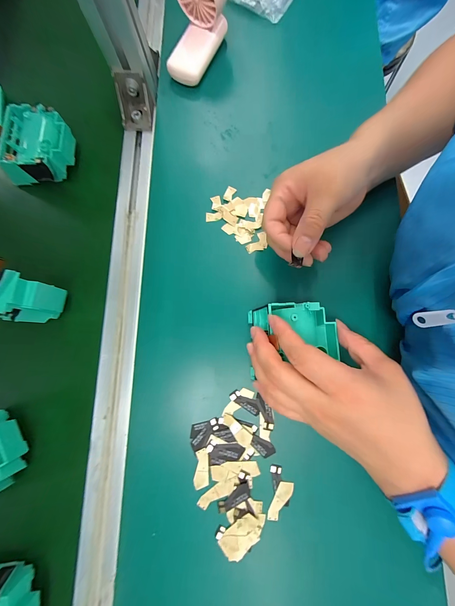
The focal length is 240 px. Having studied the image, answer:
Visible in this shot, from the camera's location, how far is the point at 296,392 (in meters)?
0.18

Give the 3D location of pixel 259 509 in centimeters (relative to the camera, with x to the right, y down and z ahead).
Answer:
(3.3, 20.1, 23.1)

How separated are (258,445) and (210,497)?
6.6cm

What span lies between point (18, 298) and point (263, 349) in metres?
0.22

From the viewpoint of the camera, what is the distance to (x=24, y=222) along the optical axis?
29.7cm

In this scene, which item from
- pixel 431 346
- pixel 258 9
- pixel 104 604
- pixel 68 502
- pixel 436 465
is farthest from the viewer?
pixel 258 9

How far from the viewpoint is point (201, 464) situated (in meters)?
0.24

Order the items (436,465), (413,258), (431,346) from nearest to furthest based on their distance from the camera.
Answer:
(436,465), (431,346), (413,258)

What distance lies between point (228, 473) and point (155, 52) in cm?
52.0

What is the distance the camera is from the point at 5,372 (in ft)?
0.88

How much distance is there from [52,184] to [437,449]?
461 millimetres

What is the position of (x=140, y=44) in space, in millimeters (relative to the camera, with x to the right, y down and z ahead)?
(-94, -289, 274)

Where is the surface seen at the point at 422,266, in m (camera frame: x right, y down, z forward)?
(0.165, -0.031, 0.189)

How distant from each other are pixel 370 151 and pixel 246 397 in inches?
10.24

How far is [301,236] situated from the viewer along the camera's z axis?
196 mm

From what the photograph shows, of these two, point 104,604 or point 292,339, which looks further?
point 104,604

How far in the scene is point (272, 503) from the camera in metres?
0.23

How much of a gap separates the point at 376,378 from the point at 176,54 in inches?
16.60

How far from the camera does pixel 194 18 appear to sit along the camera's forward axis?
0.30 meters

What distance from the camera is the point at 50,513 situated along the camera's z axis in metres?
0.26

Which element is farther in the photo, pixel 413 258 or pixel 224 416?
pixel 224 416

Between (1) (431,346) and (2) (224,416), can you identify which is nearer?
(1) (431,346)

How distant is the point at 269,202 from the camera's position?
0.702 feet
